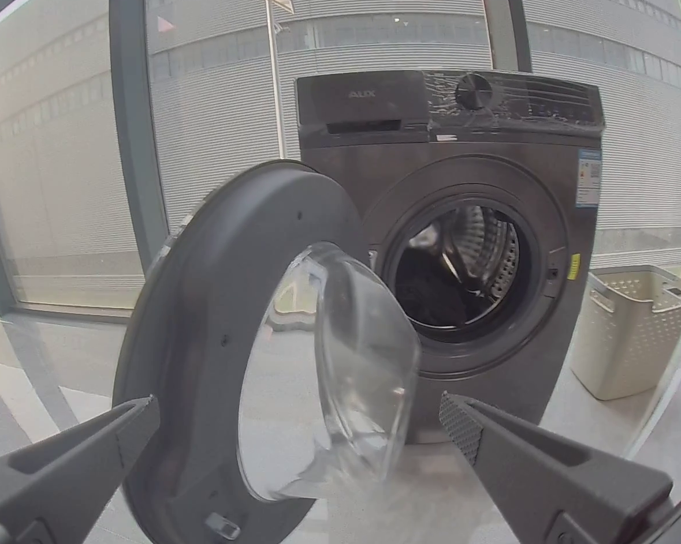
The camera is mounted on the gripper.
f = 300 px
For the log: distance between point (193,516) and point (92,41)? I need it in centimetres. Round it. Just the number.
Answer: 169
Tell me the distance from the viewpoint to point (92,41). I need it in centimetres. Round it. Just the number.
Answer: 82
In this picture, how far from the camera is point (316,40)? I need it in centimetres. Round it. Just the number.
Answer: 91
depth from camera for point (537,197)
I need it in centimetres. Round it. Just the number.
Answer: 50
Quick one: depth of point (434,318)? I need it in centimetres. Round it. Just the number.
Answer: 69
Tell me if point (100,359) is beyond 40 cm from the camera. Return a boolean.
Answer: true
